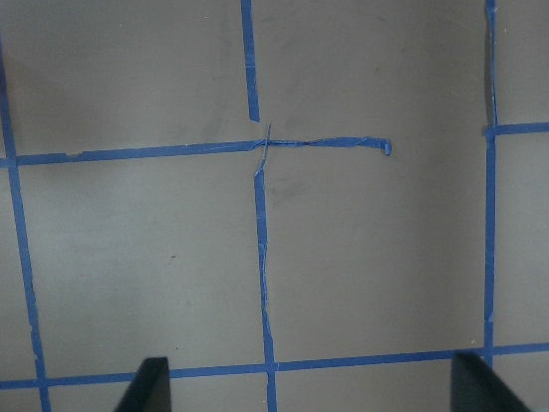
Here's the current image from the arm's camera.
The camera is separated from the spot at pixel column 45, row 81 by 44.0 cm.
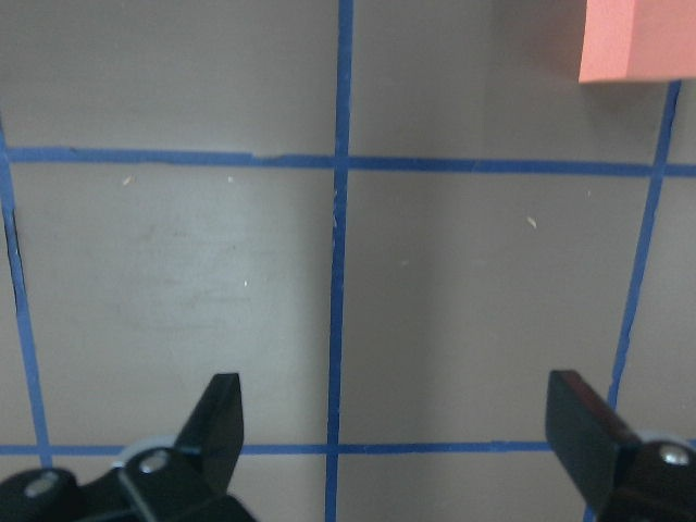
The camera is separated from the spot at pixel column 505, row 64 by 35.5 cm.
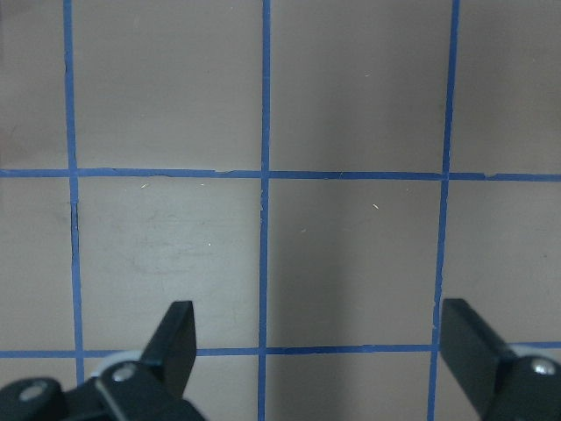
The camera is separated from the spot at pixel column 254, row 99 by 51.7 cm.
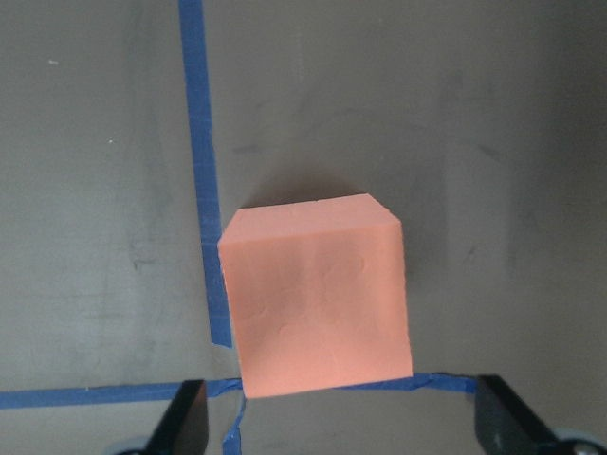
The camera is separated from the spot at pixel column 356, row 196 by 19.8 cm.
